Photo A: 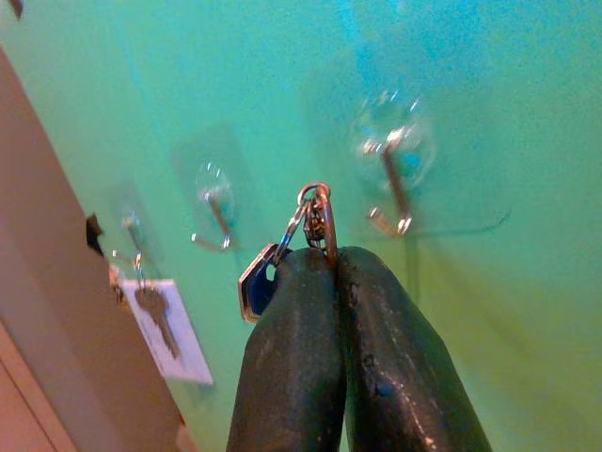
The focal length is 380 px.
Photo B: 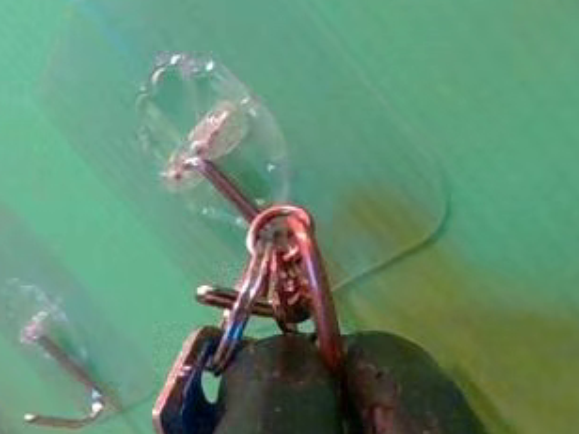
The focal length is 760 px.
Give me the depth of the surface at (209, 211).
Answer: ~12.2 cm
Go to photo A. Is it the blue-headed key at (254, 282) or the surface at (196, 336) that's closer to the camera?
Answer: The blue-headed key at (254, 282)
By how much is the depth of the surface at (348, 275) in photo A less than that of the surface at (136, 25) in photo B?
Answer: 3.2 cm
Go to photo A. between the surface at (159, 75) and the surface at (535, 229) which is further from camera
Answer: The surface at (159, 75)
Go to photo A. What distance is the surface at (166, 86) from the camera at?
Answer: ~17.3 cm
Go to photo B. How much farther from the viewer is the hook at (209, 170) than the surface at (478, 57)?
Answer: ~3.2 cm
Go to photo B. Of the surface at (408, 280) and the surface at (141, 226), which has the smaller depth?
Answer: The surface at (408, 280)
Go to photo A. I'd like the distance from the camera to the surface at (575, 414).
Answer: ~10.8 cm
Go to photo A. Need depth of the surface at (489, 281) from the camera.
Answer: ~11.1 cm
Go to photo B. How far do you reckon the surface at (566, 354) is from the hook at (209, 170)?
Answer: ~5.7 cm
